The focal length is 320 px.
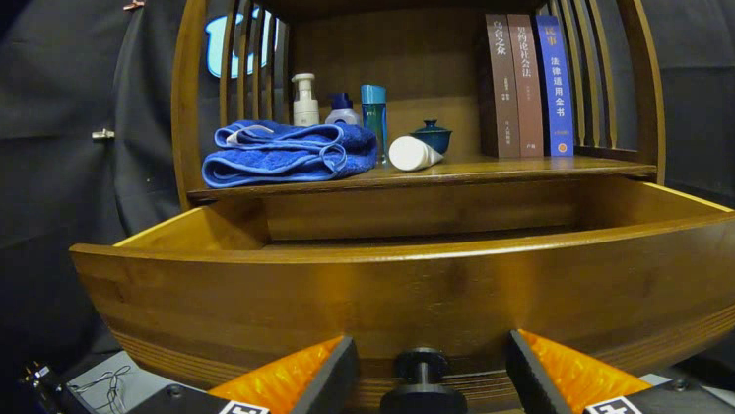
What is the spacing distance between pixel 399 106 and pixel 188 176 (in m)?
0.429

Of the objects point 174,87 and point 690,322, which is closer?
point 690,322

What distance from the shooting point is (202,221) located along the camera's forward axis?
33.0 cm

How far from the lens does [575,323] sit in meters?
0.127

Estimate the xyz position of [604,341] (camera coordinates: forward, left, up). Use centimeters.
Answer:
(12.7, -12.5, -8.7)

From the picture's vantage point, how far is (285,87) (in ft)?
1.983

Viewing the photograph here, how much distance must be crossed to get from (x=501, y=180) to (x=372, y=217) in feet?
0.712

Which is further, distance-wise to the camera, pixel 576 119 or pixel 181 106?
pixel 576 119

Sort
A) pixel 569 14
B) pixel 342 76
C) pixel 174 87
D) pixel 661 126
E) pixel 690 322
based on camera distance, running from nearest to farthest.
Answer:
pixel 690 322 → pixel 661 126 → pixel 174 87 → pixel 569 14 → pixel 342 76

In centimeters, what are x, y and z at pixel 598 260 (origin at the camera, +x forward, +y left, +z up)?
(11.8, -10.4, -2.9)

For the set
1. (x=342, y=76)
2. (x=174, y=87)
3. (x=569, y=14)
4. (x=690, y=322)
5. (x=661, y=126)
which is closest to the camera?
(x=690, y=322)

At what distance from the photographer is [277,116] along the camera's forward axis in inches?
23.94

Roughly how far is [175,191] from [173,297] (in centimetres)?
120.3

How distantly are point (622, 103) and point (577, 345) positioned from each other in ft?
3.115

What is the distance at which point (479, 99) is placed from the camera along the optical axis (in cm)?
56.5

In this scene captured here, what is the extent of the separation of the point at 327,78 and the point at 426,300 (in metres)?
0.607

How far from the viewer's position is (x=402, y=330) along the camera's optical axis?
0.141 metres

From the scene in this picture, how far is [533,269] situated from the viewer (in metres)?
0.124

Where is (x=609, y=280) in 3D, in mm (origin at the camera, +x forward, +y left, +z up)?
(119, -114, -42)

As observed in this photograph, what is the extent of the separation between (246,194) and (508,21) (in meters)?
0.460

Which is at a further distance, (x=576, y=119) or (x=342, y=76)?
(x=342, y=76)

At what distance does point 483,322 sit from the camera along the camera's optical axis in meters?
0.134

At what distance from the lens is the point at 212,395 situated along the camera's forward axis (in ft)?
0.247
